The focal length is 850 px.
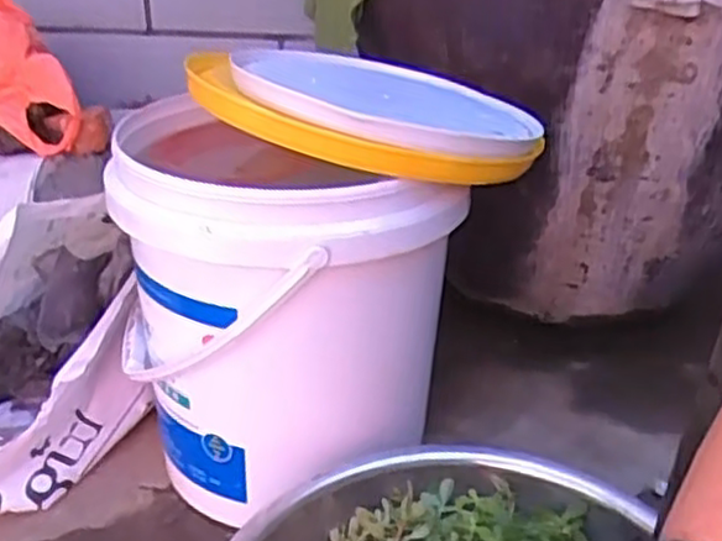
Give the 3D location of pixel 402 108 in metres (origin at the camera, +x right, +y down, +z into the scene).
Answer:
(0.034, -0.133, 0.695)

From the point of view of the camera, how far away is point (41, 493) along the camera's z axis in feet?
2.532

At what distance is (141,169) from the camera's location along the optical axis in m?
0.622

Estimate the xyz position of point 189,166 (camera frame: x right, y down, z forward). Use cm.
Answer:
(-15.5, -9.4, 77.4)

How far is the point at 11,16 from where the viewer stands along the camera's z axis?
1137 mm

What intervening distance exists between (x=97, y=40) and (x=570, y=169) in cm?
85.5

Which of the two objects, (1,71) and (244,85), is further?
(1,71)

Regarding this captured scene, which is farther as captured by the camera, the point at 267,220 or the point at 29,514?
the point at 29,514

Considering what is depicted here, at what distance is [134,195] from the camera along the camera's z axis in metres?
0.632

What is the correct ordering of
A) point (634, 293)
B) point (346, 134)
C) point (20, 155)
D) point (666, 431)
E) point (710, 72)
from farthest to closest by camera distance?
point (20, 155) > point (634, 293) > point (666, 431) > point (710, 72) > point (346, 134)

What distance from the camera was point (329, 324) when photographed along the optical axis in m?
0.678

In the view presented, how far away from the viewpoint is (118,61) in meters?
1.382

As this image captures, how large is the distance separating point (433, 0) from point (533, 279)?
36.2 cm

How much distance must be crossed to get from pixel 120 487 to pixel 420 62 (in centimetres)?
51.3

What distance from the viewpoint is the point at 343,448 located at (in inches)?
28.88

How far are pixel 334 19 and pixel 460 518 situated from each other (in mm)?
578

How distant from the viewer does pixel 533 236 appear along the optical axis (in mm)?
947

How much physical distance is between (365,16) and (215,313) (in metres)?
0.410

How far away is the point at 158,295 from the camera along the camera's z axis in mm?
676

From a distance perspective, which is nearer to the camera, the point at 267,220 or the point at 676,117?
the point at 267,220

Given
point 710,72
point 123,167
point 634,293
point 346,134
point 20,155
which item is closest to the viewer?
point 346,134

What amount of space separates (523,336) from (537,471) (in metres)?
0.424

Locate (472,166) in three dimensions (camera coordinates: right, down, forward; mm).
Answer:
(82, -76, 620)
